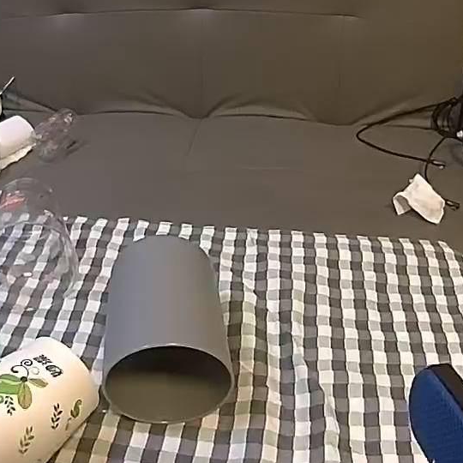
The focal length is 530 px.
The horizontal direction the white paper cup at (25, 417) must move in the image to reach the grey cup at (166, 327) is right.
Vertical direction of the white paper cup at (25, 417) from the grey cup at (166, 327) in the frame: down
